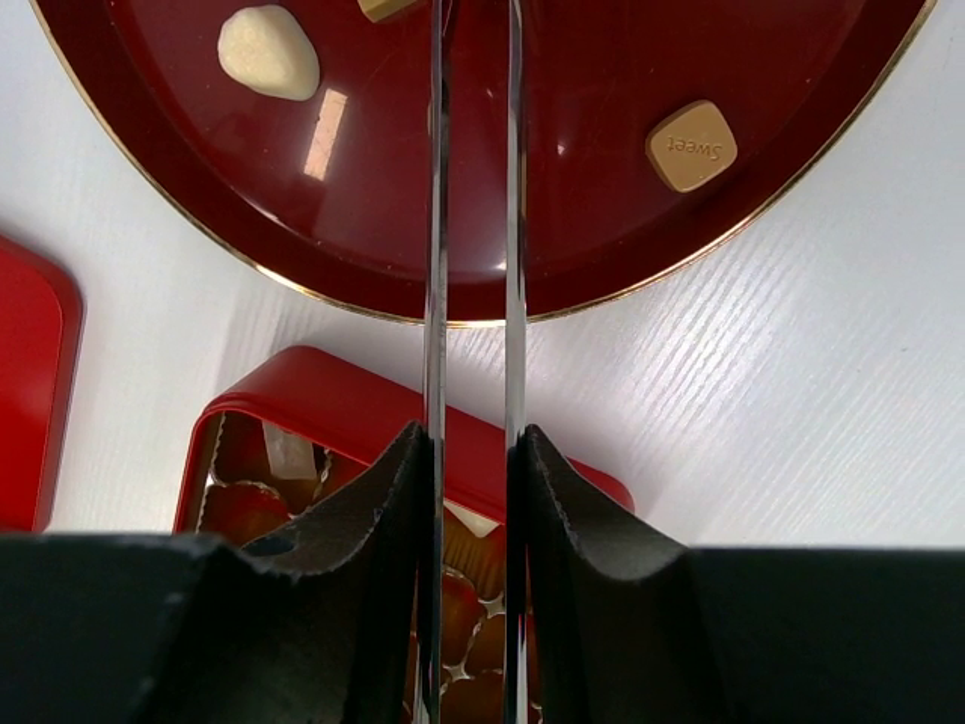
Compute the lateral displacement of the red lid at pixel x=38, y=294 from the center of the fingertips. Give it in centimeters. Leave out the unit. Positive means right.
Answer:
-20.5
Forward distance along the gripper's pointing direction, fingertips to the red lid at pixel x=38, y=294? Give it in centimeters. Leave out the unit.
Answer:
11.5
